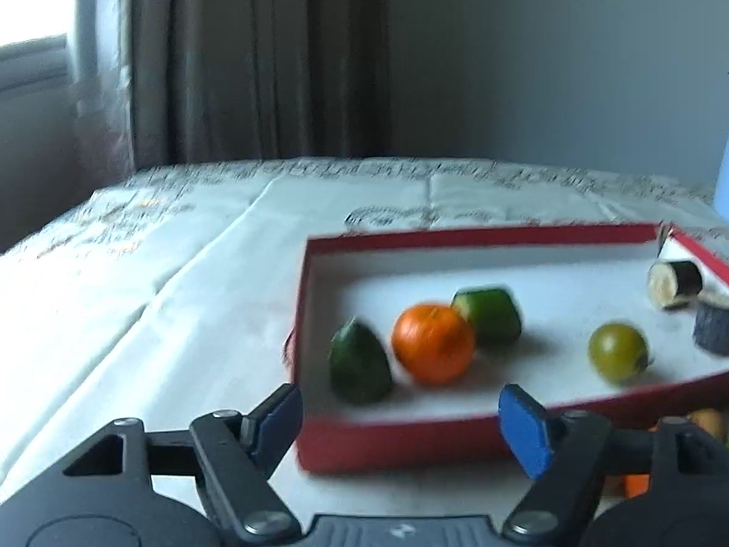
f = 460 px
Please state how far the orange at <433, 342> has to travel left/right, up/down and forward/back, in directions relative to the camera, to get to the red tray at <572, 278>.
right: 11.8 cm, up: 3.2 cm and forward: 12.1 cm
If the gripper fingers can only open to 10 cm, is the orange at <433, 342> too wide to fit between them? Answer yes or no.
no
